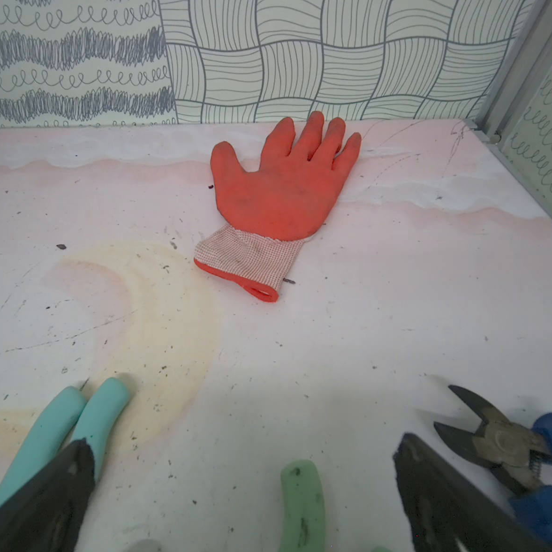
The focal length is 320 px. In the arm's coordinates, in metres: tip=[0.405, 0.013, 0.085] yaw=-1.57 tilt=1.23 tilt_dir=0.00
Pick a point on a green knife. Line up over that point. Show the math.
Green knife: pixel (302, 506)
Going straight down, the gripper lands at: (241, 505)
Error right in the image ≈ 0.026 m
Error up in the image ≈ -0.002 m
Image right, in the arm's axes = (cos(yaw), sin(yaw)) = (cos(-1.57), sin(-1.57)) = (0.001, -1.000)
Image up, in the arm's axes = (-sin(yaw), cos(yaw)) = (1.000, 0.001)
Move = error right * image right + error up * image up = 0.026 * (0.001, -1.000) + (-0.002) * (1.000, 0.001) = (-0.002, -0.026) m
Target = tip + move = (0.405, 0.013) + (-0.002, -0.026) = (0.403, -0.013) m
Length of the move = sqrt((-0.002)^2 + (-0.026)^2) = 0.026 m
Lined up before moving (within 0.02 m)? 0.026 >= 0.02, so no
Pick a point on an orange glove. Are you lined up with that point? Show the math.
Orange glove: pixel (285, 185)
Going straight down, the gripper lands at: (241, 505)
Error right in the image ≈ 0.037 m
Error up in the image ≈ 0.205 m
Image right, in the arm's axes = (cos(yaw), sin(yaw)) = (cos(-1.57), sin(-1.57)) = (0.001, -1.000)
Image up, in the arm's axes = (-sin(yaw), cos(yaw)) = (1.000, 0.001)
Move = error right * image right + error up * image up = 0.037 * (0.001, -1.000) + 0.205 * (1.000, 0.001) = (0.205, -0.037) m
Target = tip + move = (0.405, 0.013) + (0.205, -0.037) = (0.610, -0.024) m
Length of the move = sqrt(0.205^2 + (-0.037)^2) = 0.208 m
Lined up (within 0.02 m)? 0.208 >= 0.02, so no
